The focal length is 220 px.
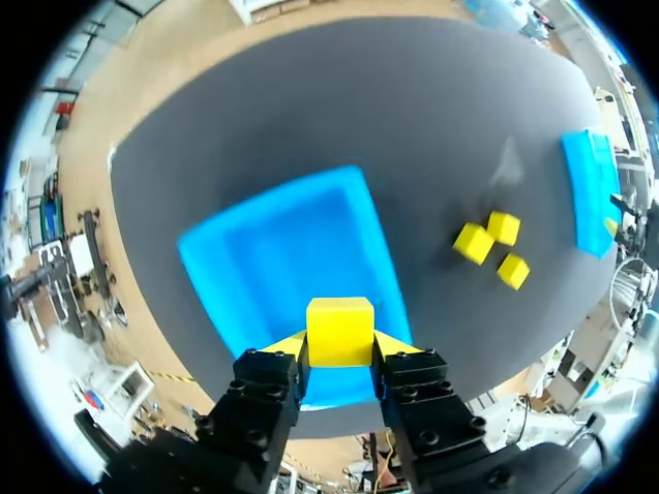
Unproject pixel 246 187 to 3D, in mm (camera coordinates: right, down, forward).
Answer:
(-91, -65, 221)

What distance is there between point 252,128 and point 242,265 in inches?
6.10

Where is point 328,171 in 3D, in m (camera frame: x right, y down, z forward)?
(-0.002, -0.078, 0.213)

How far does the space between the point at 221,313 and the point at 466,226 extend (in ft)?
0.911

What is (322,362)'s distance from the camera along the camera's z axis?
0.103 meters

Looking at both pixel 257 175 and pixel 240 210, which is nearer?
pixel 240 210

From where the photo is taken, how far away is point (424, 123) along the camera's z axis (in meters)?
0.194

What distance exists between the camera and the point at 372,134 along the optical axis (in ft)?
0.662

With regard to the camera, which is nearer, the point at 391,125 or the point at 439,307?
the point at 391,125

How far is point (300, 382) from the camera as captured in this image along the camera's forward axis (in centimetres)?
8.3

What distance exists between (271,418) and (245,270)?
0.205 m

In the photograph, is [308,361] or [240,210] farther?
[240,210]

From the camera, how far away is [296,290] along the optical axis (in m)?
0.243

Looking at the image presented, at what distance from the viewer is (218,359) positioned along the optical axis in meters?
0.277

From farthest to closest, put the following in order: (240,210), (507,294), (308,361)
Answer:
(507,294)
(240,210)
(308,361)

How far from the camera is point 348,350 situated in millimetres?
102

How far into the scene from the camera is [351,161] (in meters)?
0.210

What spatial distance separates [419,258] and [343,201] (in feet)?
0.347

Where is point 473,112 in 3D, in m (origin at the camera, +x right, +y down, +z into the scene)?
(0.172, -0.167, 0.184)

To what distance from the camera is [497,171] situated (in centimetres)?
19.9

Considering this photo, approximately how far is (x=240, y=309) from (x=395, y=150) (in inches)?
9.55

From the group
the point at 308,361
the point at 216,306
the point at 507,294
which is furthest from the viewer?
the point at 507,294

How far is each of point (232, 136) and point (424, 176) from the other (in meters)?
0.218
